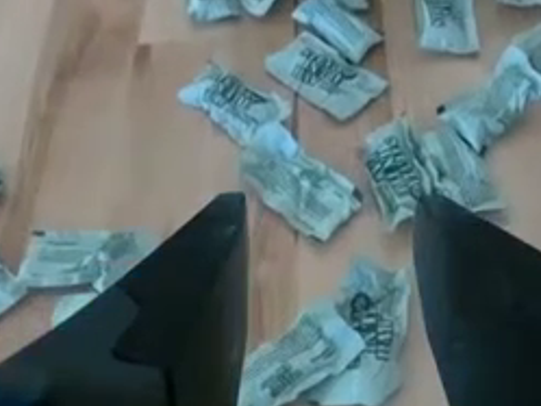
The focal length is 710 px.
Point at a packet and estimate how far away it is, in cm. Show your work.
Position in the image: (333, 335)
Edges: (266, 344), (303, 394)
Apparent span = sqrt((303 - 266)^2 + (394 - 344)^2) = 62 px
True span: about 2.1 cm
Distance = focal length * true span / apparent span = 710 * 2.1 / 62 = 24.0 cm
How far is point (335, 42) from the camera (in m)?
0.349
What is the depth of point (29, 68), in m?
0.379
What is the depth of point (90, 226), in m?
0.304
